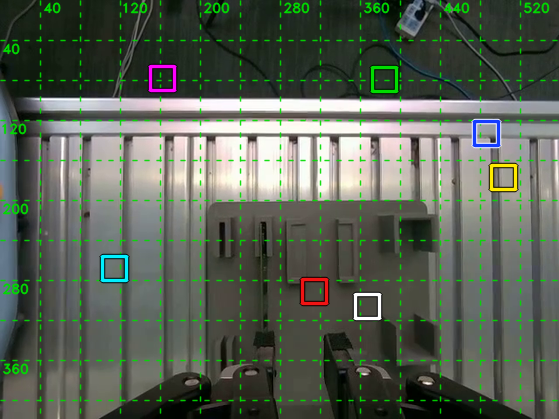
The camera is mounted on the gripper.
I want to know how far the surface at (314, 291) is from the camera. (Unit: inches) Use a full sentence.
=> In this image, the depth of the surface at (314, 291) is roughly 12.7 inches.
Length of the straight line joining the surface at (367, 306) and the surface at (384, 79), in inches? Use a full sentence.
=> A string stretched from the surface at (367, 306) to the surface at (384, 79) would measure 41.9 inches.
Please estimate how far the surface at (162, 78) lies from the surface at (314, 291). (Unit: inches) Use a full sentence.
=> The 3D distance between the surface at (162, 78) and the surface at (314, 291) comes to 42.7 inches.
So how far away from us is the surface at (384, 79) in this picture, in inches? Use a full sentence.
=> As far as I can tell, the surface at (384, 79) is 46.8 inches from the camera.
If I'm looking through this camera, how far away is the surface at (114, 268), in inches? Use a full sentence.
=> The distance from the camera to the surface at (114, 268) is 12.8 inches.
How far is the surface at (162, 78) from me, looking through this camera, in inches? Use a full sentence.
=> The surface at (162, 78) sits 45.9 inches from the camera.
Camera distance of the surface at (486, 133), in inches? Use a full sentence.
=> The scene depth at the surface at (486, 133) is 13.3 inches.
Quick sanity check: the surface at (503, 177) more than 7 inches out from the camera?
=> yes
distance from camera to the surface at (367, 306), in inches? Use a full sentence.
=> From the lens, the surface at (367, 306) is about 12.7 inches away.
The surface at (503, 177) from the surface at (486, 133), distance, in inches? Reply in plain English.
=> Straight-line distance, the surface at (503, 177) to the surface at (486, 133): 1.9 inches.
